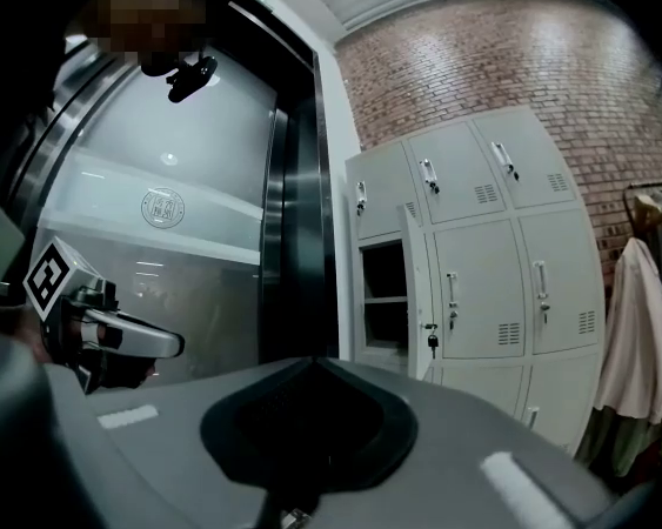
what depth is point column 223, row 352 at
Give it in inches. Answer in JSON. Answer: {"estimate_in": 18.5}
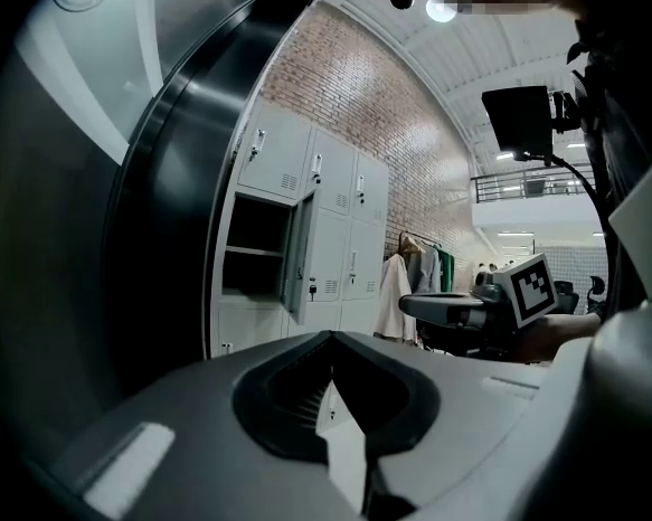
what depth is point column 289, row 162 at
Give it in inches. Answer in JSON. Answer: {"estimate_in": 26.7}
